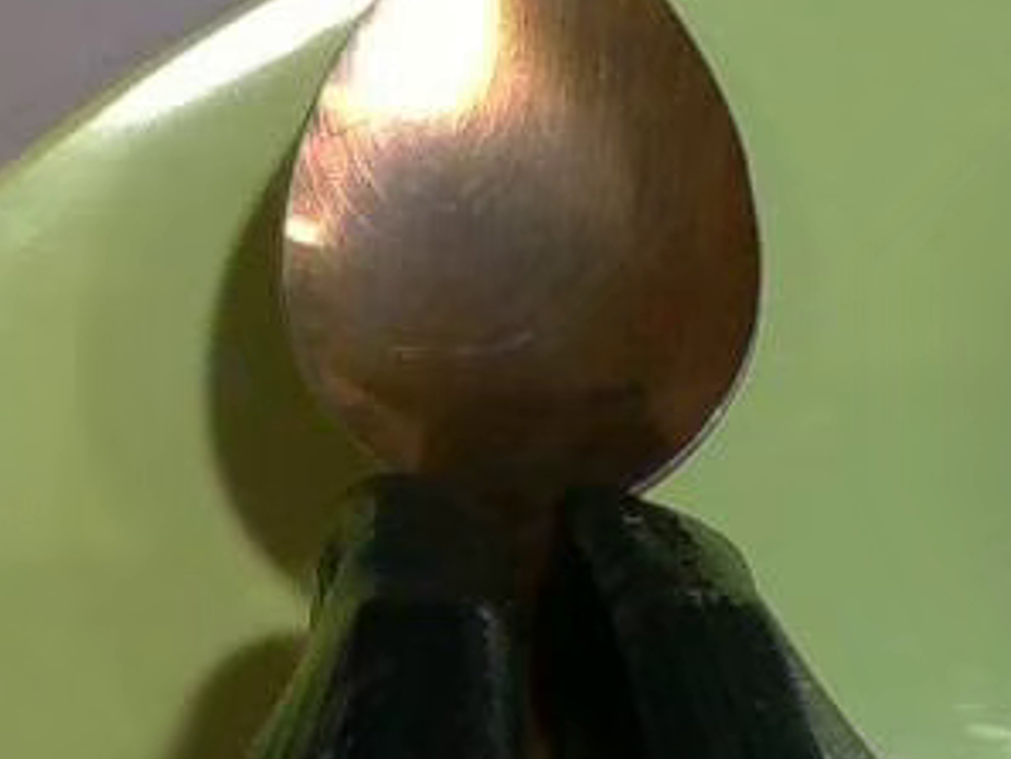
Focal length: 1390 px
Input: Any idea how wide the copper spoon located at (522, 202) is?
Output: About 4.4 cm across.
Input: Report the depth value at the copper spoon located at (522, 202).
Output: 11.7 cm or so.
